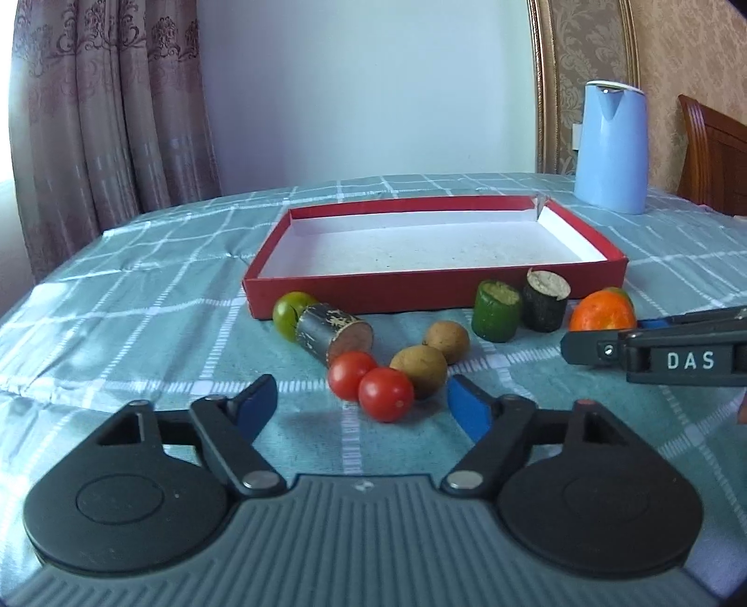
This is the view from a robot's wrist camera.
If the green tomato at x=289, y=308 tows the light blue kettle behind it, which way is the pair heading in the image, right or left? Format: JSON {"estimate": "left"}
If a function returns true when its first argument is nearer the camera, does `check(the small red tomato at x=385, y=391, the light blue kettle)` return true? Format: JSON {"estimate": "yes"}
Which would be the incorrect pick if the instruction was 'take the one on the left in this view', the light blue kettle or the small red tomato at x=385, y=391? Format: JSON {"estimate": "the light blue kettle"}
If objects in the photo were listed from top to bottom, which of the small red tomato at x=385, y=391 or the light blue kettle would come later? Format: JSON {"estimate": "the small red tomato"}
